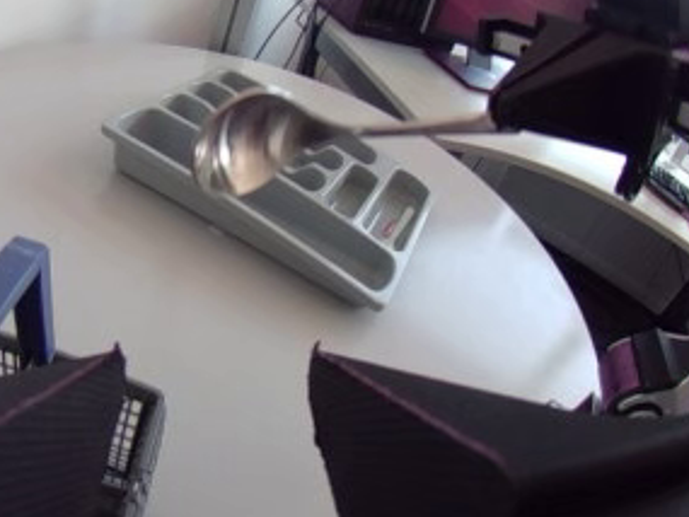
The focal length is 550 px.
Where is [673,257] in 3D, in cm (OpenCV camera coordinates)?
(145.7, 2.2, 209.4)

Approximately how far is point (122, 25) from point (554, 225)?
6.390 feet

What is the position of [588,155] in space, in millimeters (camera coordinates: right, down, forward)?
(670, -257, 1362)

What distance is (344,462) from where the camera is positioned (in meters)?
0.09

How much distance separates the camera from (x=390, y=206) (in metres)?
0.73

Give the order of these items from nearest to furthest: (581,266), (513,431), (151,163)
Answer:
(513,431)
(151,163)
(581,266)

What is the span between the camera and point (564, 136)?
7.48 inches

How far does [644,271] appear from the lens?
86.62 inches

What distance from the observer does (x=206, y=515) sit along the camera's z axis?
347 mm

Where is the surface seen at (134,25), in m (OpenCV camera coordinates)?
(-0.422, -0.489, 1.005)

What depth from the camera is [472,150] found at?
107.1 centimetres

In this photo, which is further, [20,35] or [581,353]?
[20,35]

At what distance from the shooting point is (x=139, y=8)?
3.245 feet

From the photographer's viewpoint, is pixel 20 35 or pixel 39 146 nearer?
pixel 39 146

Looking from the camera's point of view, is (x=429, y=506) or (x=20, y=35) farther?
(x=20, y=35)

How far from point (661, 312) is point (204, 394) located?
7.782 feet

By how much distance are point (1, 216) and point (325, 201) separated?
0.35m

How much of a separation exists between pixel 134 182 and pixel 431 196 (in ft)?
1.28

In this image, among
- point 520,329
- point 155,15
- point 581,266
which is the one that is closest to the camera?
point 520,329

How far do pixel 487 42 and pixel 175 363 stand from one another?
1.101 ft

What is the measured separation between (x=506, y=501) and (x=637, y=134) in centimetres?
19.8

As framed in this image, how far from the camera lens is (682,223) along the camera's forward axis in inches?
52.03

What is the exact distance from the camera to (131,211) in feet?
1.78
